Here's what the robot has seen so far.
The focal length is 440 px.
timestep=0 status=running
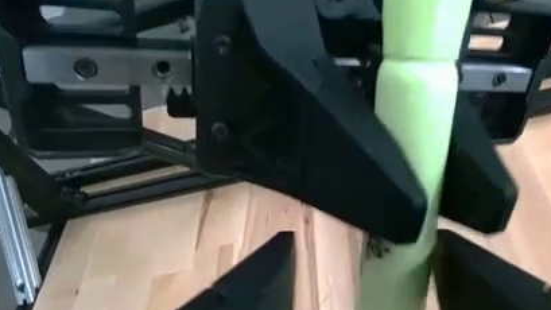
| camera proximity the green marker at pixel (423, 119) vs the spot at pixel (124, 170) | The green marker at pixel (423, 119). |
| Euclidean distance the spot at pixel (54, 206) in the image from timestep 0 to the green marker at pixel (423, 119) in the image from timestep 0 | 0.56 m. |
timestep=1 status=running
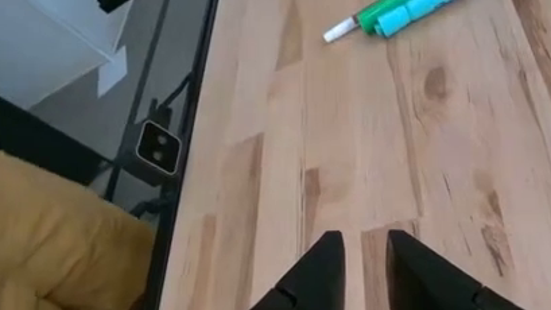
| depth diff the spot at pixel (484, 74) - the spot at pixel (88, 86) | -2.94 m. |
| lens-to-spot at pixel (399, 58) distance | 0.34 m. |
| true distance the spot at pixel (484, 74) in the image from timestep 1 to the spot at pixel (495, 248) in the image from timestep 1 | 0.13 m. |
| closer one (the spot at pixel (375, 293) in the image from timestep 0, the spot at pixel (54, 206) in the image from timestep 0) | The spot at pixel (375, 293) in the image from timestep 0. |
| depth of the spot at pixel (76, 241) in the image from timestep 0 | 0.54 m. |
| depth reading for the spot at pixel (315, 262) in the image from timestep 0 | 0.41 m. |
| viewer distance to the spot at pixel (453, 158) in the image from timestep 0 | 0.09 m. |
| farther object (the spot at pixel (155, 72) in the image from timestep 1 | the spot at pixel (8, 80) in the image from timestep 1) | The spot at pixel (8, 80) in the image from timestep 1. |
